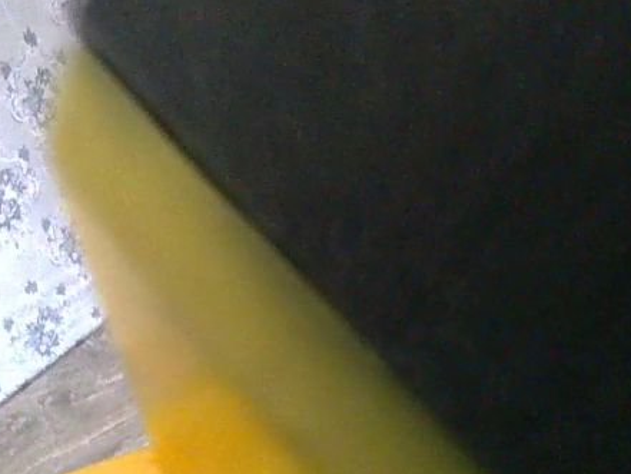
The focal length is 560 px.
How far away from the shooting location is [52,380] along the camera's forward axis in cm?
50.6

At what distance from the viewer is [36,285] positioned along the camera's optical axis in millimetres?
499

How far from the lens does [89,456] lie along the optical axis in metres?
0.433

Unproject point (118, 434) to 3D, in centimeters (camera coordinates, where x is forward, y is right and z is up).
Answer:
(45.1, -15.7, -15.7)

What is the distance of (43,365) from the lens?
52.1 cm

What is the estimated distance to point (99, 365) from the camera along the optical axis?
0.523m

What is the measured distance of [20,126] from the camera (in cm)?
45.6

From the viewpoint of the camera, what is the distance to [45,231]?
49.6cm

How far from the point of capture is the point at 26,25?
444mm

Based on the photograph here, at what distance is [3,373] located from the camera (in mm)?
483
